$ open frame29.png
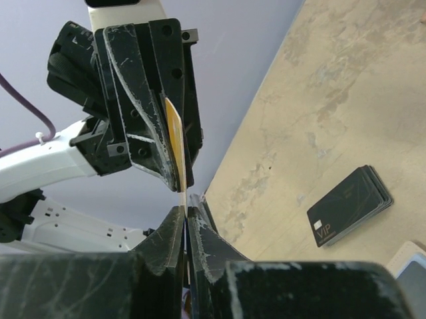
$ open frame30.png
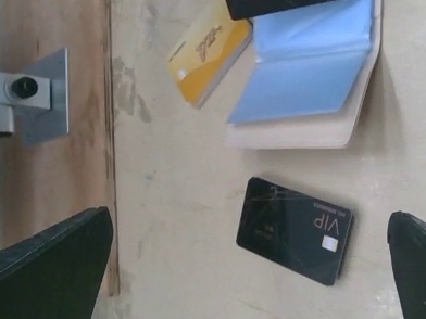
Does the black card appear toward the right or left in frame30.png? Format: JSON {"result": "right"}
